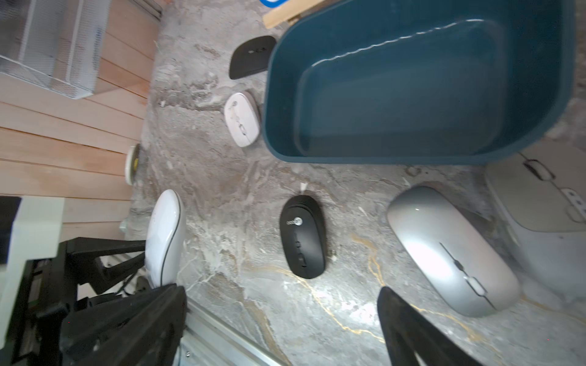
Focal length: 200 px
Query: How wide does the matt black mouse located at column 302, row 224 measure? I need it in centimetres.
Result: 5.7
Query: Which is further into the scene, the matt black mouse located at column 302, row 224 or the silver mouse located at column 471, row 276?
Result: matt black mouse
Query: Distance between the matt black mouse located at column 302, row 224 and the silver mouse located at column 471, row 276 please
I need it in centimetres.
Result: 16.1
